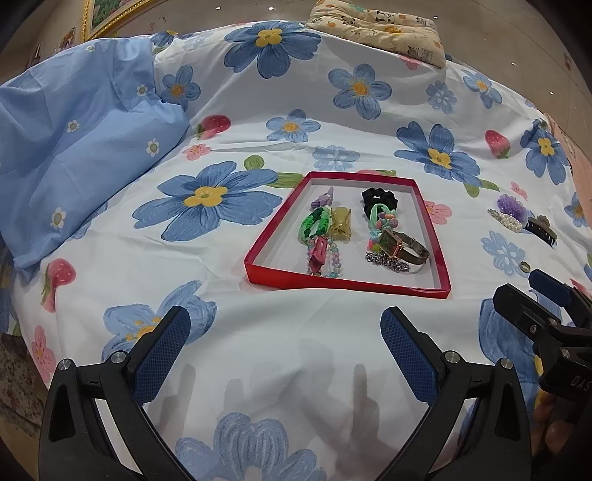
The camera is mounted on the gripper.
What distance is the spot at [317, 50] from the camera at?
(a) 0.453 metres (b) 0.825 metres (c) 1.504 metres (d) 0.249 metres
(a)
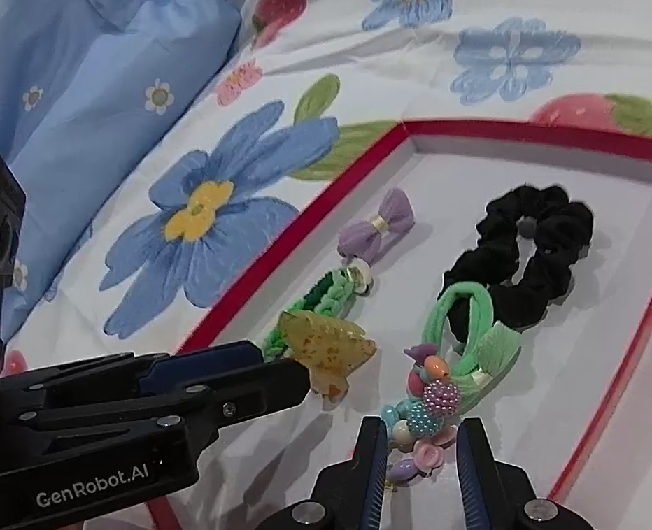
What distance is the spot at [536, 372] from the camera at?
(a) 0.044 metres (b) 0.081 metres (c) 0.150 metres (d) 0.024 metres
(c)
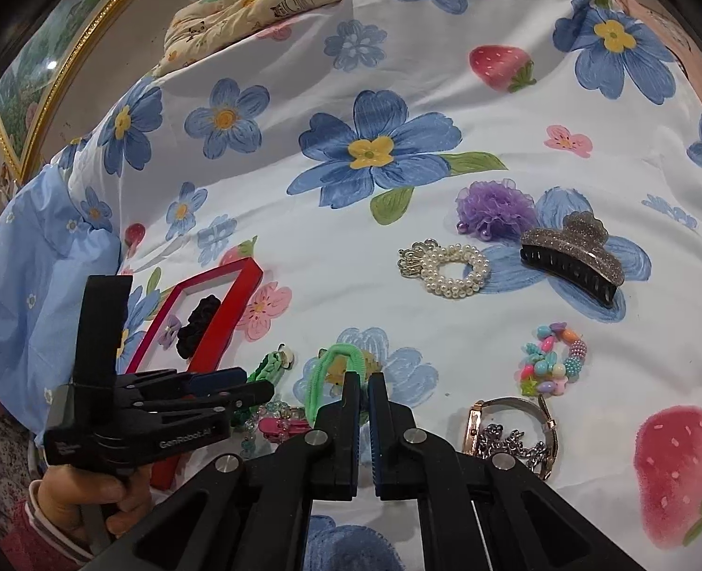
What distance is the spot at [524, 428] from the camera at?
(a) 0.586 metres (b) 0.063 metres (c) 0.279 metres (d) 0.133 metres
(d)
